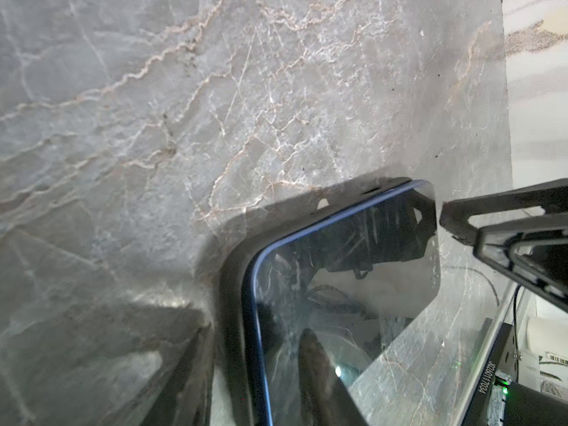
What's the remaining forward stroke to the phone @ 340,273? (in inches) Something like 1.3 inches.
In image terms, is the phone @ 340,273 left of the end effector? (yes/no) No.
